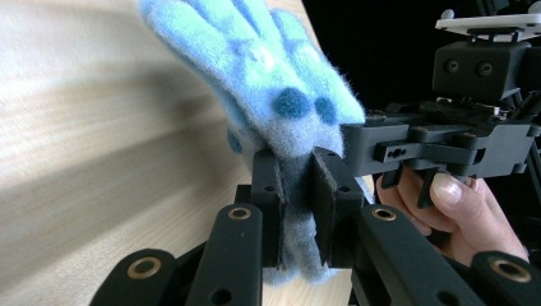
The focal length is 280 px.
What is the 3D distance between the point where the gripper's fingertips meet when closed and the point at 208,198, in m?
0.057

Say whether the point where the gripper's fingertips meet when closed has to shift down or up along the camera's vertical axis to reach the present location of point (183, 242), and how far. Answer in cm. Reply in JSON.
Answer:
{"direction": "down", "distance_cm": 3.4}

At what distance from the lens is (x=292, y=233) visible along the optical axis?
99 millimetres

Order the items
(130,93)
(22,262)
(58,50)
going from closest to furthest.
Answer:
(22,262)
(58,50)
(130,93)

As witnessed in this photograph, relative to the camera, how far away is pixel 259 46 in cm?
9.1

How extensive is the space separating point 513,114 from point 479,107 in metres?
0.020

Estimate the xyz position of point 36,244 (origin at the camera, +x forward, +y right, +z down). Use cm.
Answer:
(8.5, -7.2, 2.8)

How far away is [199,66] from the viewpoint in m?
0.089

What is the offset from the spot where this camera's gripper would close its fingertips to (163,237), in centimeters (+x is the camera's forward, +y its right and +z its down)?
(0.6, -5.6, 2.9)

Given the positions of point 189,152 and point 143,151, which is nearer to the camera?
point 143,151

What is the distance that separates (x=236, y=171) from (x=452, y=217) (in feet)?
0.425

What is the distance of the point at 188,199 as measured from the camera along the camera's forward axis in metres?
0.136

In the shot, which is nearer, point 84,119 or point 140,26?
point 84,119

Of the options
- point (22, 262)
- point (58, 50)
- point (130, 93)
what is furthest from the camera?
point (130, 93)

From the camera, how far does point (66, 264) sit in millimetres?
89

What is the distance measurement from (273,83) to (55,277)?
0.303 ft

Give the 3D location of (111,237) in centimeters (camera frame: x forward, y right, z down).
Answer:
(10.3, -5.9, 3.2)

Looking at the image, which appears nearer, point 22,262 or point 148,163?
point 22,262

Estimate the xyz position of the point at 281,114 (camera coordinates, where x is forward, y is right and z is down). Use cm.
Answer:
(9.3, 0.4, -1.3)

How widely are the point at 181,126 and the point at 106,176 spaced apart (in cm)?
4.8

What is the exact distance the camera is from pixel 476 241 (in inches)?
6.64

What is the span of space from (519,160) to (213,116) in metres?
0.177

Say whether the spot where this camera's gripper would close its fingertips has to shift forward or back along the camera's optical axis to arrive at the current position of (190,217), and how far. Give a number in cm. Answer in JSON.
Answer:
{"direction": "forward", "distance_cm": 2.1}

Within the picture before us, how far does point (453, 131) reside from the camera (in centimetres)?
13.9

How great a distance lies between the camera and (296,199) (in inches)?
3.86

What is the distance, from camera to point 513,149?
0.491 ft
